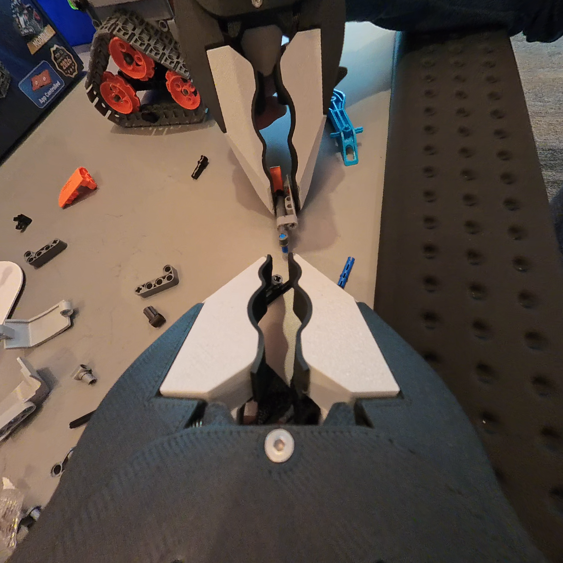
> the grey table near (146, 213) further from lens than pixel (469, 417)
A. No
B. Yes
B
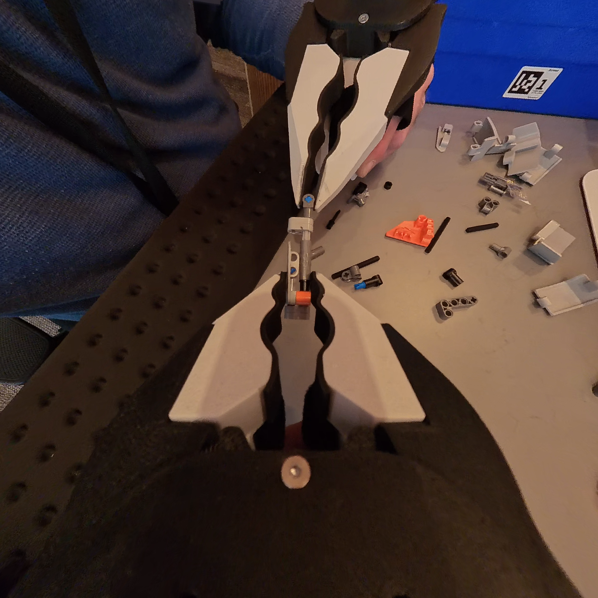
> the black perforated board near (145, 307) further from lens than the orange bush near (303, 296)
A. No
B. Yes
B
